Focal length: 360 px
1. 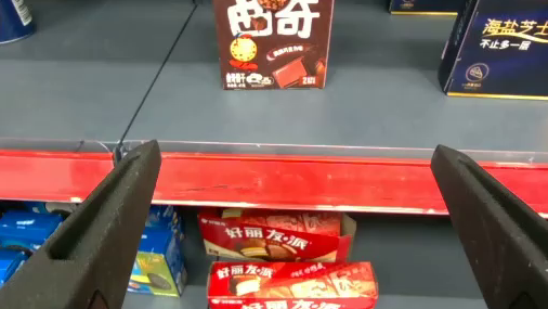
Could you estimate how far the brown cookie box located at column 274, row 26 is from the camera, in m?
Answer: 0.294 metres
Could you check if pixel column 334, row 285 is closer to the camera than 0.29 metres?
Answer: No
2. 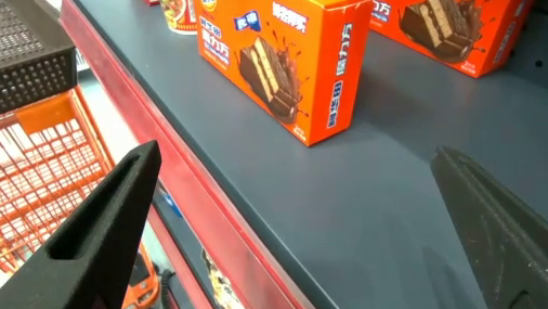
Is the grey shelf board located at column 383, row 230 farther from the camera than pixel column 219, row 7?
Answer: No
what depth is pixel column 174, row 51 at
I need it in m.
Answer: 0.379 metres
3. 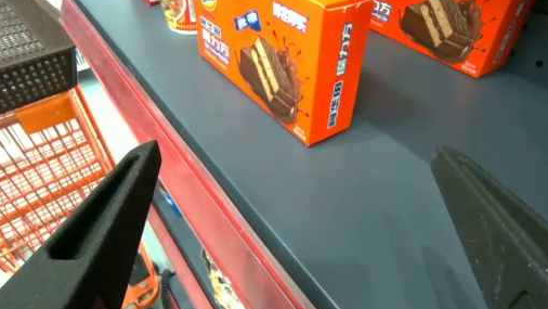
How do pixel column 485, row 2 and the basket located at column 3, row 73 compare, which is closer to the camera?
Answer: Pixel column 485, row 2
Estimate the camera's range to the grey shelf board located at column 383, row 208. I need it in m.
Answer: 0.230 metres
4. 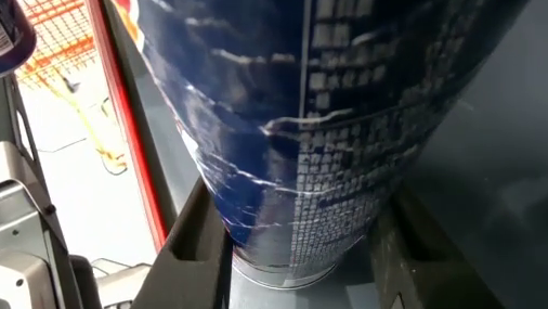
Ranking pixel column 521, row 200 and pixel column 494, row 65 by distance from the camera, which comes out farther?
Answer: Pixel column 494, row 65
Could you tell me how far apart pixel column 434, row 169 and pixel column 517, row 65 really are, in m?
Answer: 0.100 metres
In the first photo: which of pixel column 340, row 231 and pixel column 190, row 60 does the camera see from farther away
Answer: Pixel column 340, row 231
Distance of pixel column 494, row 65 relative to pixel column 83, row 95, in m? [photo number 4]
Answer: 1.504 metres
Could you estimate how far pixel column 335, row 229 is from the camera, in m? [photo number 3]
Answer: 0.218 metres
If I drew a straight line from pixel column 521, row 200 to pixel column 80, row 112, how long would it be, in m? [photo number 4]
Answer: 1.509 metres
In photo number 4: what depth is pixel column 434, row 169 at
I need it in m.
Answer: 0.205 metres
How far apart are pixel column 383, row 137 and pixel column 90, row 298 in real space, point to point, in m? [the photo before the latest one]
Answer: 0.244 metres
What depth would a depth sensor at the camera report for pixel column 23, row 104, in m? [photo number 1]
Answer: 0.310 metres
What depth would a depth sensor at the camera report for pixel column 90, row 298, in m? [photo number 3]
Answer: 0.074 metres
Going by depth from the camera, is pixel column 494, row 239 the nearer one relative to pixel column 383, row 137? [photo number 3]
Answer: Yes
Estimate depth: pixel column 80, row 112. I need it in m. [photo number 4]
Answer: 1.398 metres
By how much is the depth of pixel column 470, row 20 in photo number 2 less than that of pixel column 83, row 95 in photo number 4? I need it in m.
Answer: 1.092 metres
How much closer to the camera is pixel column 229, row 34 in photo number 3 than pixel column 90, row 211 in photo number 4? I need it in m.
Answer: 0.891 metres
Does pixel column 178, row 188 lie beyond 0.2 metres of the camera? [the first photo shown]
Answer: Yes
